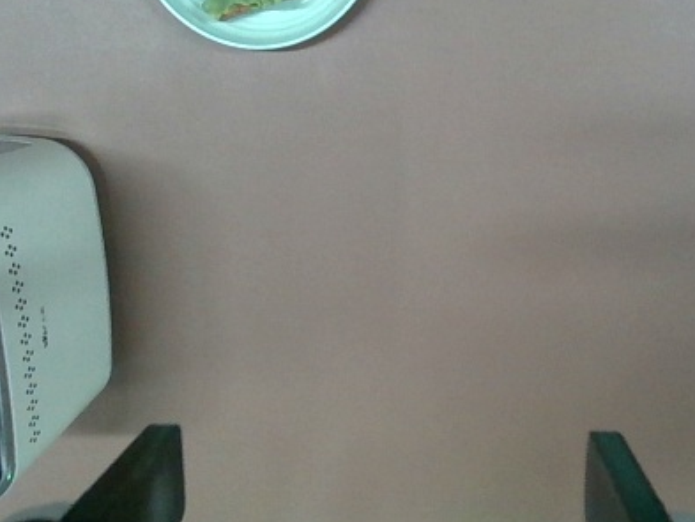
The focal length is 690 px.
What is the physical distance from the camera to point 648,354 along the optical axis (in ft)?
2.023

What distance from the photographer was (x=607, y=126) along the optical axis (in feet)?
1.831

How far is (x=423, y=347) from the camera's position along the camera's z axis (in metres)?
0.644

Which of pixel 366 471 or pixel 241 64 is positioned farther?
pixel 366 471

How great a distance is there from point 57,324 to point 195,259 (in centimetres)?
12.9

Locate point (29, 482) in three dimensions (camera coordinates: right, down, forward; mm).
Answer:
(-316, 219, 742)

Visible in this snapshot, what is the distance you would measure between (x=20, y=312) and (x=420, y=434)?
363mm

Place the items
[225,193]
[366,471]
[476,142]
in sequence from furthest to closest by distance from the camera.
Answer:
1. [366,471]
2. [225,193]
3. [476,142]

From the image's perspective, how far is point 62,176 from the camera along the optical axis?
579 mm

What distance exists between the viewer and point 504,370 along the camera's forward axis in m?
0.640

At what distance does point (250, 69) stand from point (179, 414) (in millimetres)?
339

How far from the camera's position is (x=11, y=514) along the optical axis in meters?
0.757

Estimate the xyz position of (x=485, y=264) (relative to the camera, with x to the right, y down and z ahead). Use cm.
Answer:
(12.5, 0.3, 61.0)

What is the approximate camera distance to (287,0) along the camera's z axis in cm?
55.2

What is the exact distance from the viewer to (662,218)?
0.576 meters

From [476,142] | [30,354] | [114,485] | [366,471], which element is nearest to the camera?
[114,485]

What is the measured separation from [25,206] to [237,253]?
180mm

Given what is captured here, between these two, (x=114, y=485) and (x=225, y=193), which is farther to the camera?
(x=225, y=193)

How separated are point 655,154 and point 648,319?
15.3 centimetres

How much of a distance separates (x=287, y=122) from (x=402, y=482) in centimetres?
36.6

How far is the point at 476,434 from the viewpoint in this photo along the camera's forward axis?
66.4 centimetres

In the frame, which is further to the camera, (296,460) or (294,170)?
(296,460)

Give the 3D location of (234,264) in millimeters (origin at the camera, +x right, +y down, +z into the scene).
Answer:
(-101, 2, 642)
